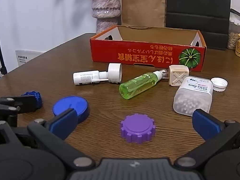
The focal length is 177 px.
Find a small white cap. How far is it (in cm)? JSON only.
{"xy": [219, 83], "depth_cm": 36.9}
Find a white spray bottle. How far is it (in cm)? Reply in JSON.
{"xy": [97, 77], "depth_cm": 39.8}
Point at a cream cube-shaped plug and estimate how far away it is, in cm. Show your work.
Pixel: (178, 75)
Opposite edges: (168, 75), (188, 75)
Size in the image = 188 - 168 = 20 px
True size ≈ 4.5 cm
Distance from the camera = focal length * true size / size in the image = 177 * 4.5 / 20 = 39.8 cm
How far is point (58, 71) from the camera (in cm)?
47.5
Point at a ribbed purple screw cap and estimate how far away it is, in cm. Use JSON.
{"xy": [138, 128], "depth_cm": 25.1}
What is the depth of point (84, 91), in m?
0.38
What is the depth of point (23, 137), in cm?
7.2
